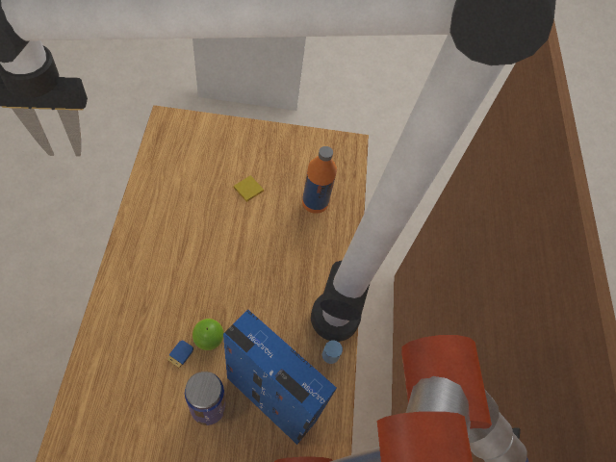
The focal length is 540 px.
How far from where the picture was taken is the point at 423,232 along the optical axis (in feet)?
5.811

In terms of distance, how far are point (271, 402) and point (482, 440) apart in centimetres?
35.3

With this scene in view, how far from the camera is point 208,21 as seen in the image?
543 millimetres

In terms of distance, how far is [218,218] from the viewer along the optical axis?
1237 mm

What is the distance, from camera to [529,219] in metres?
1.015

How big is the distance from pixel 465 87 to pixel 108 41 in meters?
2.504

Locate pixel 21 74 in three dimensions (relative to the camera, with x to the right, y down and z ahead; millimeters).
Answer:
(-390, -213, 714)

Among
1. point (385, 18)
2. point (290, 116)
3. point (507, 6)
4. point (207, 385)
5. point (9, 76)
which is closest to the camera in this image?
point (507, 6)

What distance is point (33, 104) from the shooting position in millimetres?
786

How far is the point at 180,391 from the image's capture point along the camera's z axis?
1034 millimetres

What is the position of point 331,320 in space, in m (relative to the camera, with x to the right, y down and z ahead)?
(0.047, 0.181, 1.082)

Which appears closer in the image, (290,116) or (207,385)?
(207,385)

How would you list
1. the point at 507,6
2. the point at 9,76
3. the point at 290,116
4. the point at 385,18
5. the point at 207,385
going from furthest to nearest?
the point at 290,116, the point at 207,385, the point at 9,76, the point at 385,18, the point at 507,6

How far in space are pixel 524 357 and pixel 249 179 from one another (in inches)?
27.80

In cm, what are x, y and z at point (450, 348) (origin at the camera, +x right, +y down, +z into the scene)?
(18.4, 15.2, 70.2)

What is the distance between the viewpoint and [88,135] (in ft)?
7.566

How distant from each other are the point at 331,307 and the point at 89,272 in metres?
1.316

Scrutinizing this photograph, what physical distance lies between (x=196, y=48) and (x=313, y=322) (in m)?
1.546

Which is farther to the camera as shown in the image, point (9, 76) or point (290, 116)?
point (290, 116)

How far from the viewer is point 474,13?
441 mm

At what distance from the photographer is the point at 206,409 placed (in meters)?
0.902

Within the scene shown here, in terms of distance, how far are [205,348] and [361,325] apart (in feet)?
3.408
